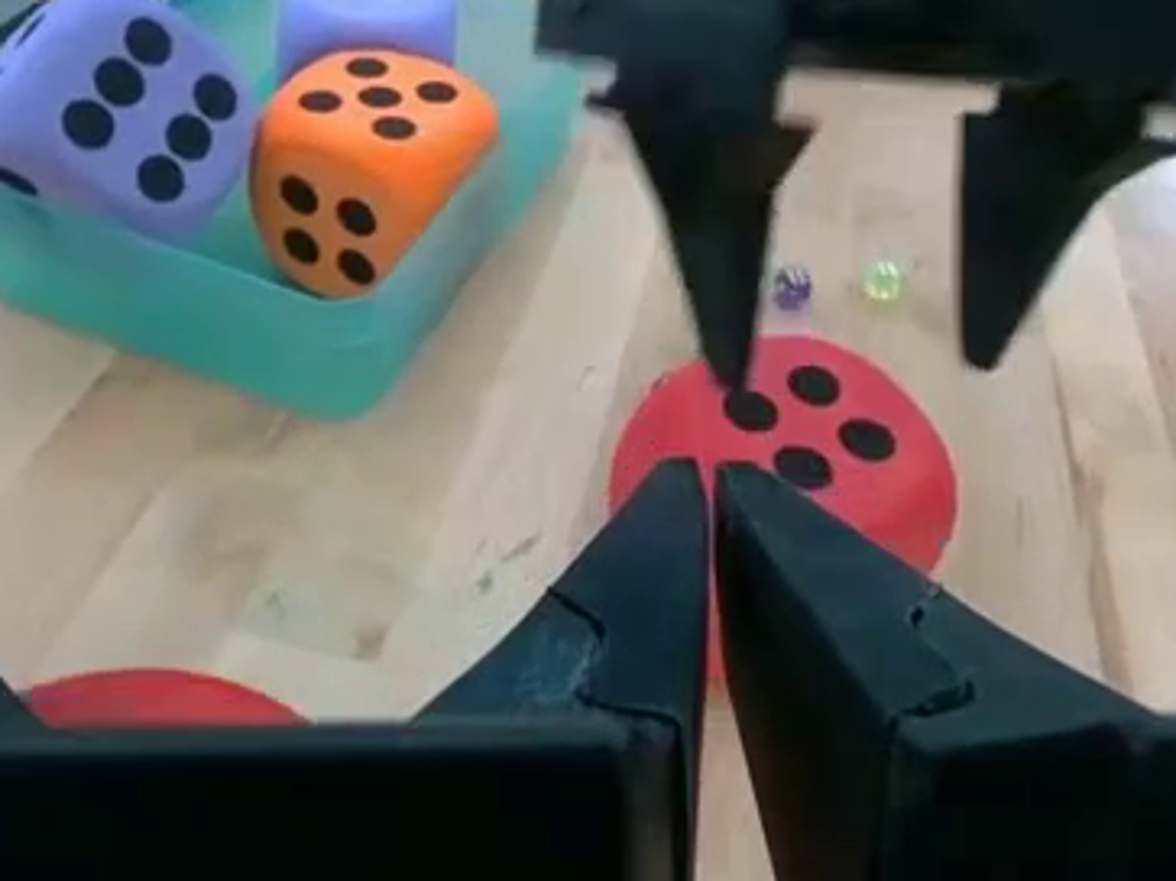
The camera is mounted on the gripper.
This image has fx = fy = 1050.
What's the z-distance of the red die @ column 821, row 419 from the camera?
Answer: 30.2 cm.
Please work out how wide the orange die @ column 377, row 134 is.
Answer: 10.1 cm.
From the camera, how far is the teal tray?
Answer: 36.5 cm.
